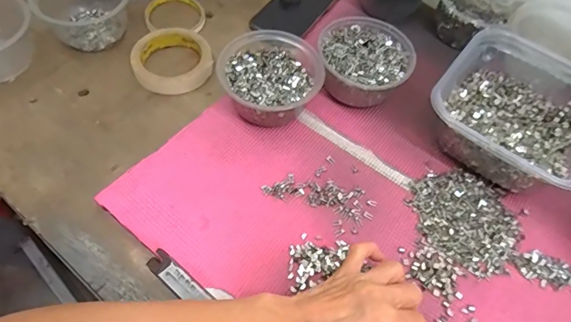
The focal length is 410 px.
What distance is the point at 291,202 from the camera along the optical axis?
17.02 inches

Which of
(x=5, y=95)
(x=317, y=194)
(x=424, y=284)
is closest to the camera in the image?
(x=424, y=284)

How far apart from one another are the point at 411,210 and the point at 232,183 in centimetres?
19.2

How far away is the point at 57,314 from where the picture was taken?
29.8 cm

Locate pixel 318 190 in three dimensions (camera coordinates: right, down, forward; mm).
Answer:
(35, 31, 439)

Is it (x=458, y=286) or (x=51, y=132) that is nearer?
(x=458, y=286)

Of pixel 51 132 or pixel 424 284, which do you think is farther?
pixel 51 132

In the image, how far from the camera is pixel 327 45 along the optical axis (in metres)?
0.483

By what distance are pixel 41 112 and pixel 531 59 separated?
0.579 m

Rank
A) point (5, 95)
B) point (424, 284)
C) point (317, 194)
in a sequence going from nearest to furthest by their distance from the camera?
point (424, 284), point (317, 194), point (5, 95)

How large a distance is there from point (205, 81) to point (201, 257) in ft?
0.762

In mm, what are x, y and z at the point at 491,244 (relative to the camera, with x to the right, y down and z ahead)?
(210, 84, 418)

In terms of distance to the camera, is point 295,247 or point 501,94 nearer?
point 295,247

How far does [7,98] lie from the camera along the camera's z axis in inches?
19.05

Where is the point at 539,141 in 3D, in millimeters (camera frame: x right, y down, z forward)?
(294, -23, 475)

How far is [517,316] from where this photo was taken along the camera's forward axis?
1.264 feet

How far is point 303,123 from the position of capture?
48.6cm

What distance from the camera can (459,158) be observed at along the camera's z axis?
18.15 inches

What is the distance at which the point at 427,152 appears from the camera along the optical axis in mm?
476

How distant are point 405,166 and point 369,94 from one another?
0.301 ft

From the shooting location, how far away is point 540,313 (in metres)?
0.389

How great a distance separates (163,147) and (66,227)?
0.408 ft

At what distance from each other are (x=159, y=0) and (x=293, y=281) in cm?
44.4
